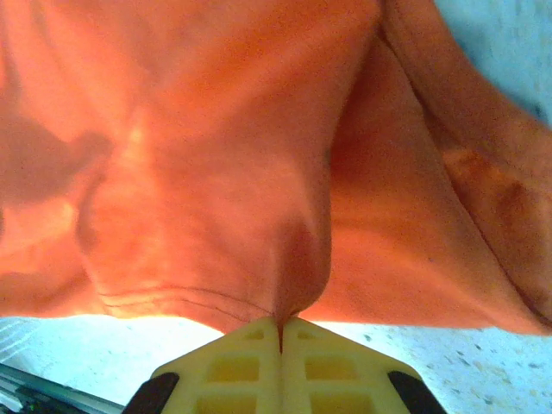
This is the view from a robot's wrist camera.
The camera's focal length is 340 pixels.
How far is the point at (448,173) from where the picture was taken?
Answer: I'd estimate 98 mm.
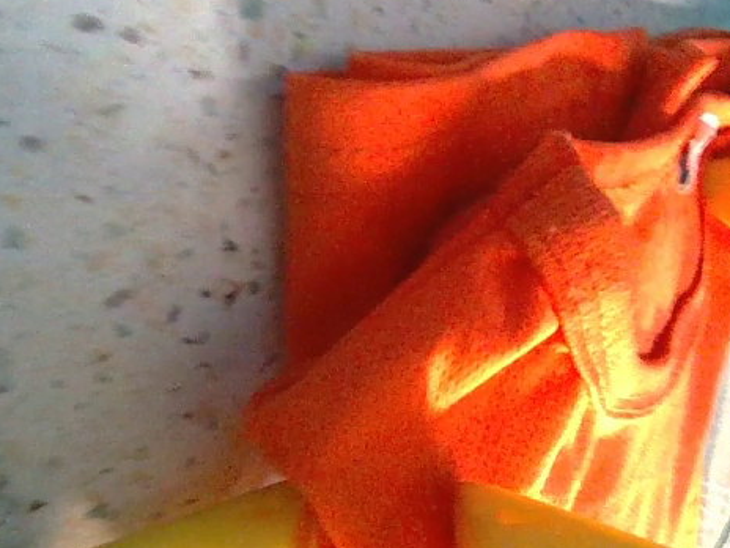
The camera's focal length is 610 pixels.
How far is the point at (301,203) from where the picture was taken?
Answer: I'd estimate 89 mm.
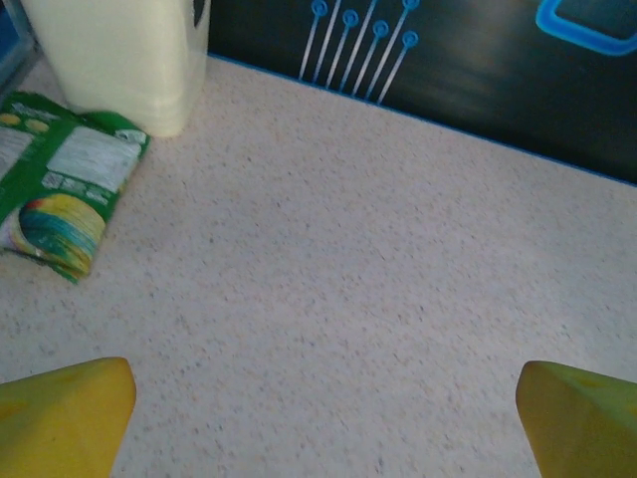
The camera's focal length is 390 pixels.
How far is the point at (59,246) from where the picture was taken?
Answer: I'd estimate 297 mm.
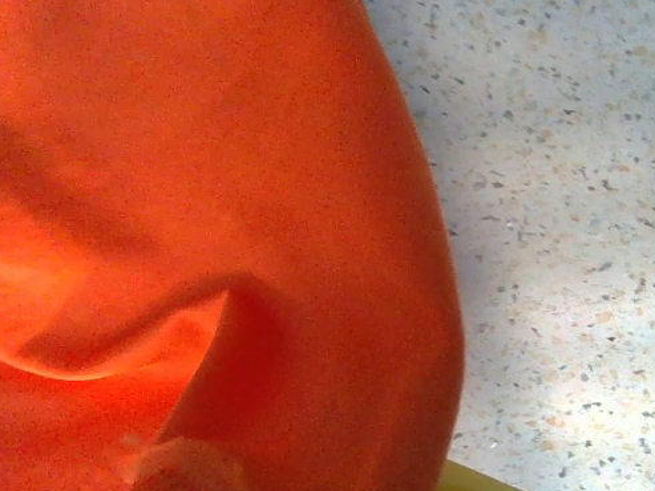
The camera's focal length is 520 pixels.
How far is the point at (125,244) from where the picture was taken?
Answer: I'd estimate 190 mm.
